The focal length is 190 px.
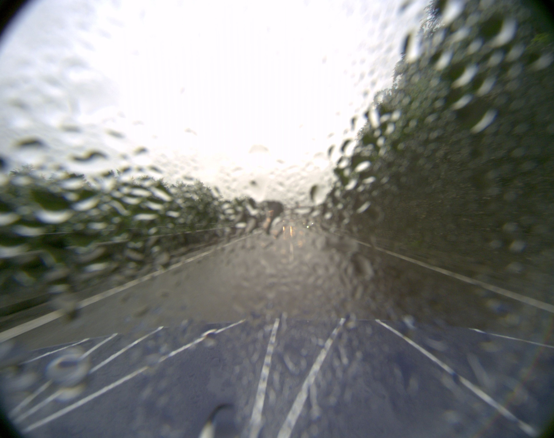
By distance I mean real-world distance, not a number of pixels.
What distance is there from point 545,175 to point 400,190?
21.7 feet

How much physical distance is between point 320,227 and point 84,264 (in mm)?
26573

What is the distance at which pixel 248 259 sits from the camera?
801 centimetres

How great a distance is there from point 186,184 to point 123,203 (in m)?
12.1

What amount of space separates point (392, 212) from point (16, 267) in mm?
14154

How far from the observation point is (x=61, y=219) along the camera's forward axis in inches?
342

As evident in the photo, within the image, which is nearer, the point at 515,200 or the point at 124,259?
the point at 515,200

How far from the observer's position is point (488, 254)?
5485mm

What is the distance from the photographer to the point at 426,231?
26.8ft

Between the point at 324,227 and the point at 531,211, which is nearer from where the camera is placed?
the point at 531,211

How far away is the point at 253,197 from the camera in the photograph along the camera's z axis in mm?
72030

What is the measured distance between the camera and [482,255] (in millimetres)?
5672

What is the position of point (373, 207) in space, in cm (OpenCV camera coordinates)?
(705, -99, 1431)

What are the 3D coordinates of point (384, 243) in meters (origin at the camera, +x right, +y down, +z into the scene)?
(5.91, 1.25, 10.81)

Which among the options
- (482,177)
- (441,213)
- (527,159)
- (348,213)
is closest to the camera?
(527,159)

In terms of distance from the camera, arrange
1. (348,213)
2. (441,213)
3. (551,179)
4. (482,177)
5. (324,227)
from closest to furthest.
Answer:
(551,179)
(482,177)
(441,213)
(348,213)
(324,227)

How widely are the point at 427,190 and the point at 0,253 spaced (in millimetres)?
17559

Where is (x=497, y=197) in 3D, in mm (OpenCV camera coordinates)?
(6408, -696, 5686)

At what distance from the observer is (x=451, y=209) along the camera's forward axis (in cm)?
722

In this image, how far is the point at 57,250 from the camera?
8608 mm

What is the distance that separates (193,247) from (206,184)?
29.5 metres

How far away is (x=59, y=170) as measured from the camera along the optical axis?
57.7 ft

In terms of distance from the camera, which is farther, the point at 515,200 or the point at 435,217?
the point at 435,217
